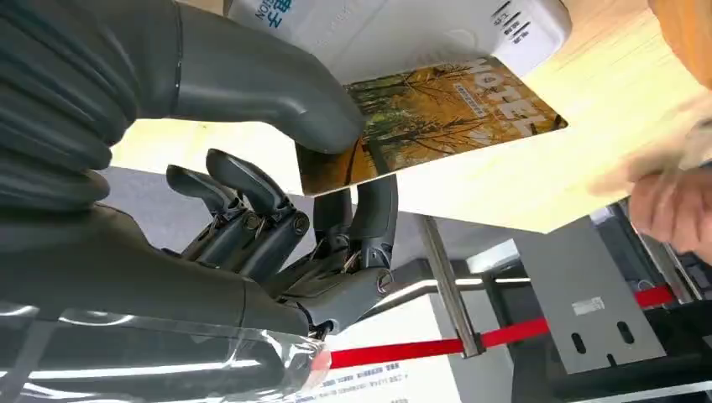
> Could you estimate how far the spot at pixel (678, 281) is from the camera, in millimeters? Number only.
1078
